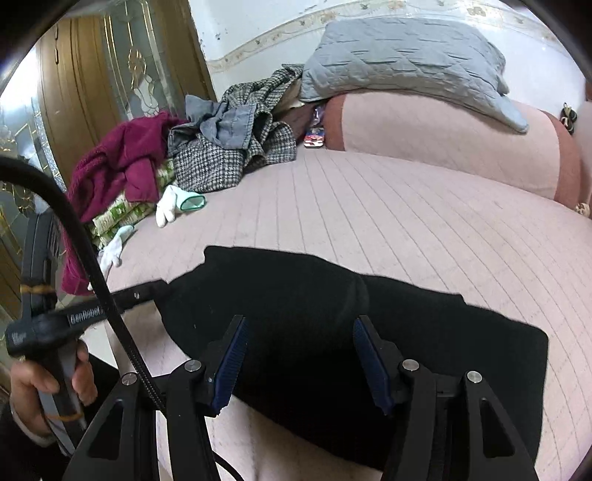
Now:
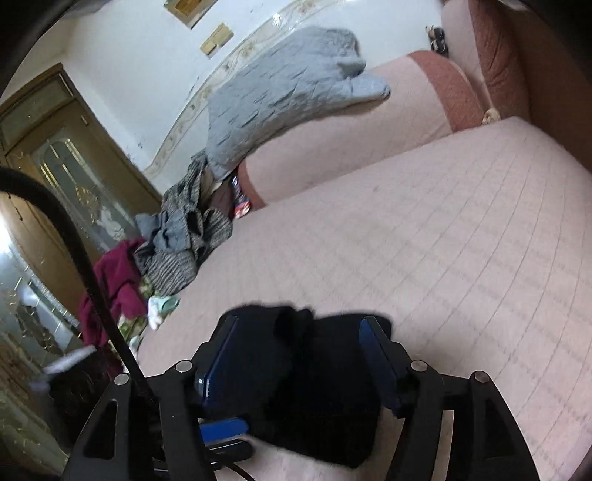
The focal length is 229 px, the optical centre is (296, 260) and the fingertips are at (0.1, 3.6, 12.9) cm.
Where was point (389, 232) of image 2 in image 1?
[521, 255]
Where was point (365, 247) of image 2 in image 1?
[501, 255]
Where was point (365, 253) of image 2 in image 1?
[501, 263]
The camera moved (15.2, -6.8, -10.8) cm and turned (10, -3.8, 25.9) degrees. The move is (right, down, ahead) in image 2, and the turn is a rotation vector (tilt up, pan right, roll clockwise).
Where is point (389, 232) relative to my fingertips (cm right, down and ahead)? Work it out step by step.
In image 1: (521, 255)
Lens distortion: too large to triangulate
Estimated depth ≈ 28.9 cm
Right of the camera ≈ 12.6 cm
Down from the camera ≈ -3.8 cm
Offset = (right, down, depth) - fingertips = (12.6, -3.8, 28.9) - (0.1, 3.6, 12.9) = (12.5, -7.4, 16.0) cm
Between the fingers? no
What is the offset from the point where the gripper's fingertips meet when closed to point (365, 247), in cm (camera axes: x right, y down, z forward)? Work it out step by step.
In image 1: (501, 255)
Lens distortion: too large to triangulate
Estimated depth ≈ 30.0 cm
Right of the camera ≈ 9.4 cm
Down from the camera ≈ -1.8 cm
Offset = (right, down, depth) - fingertips = (9.4, -1.8, 30.0) - (0.1, 3.6, 12.9) = (9.3, -5.4, 17.1) cm
Between the fingers? no
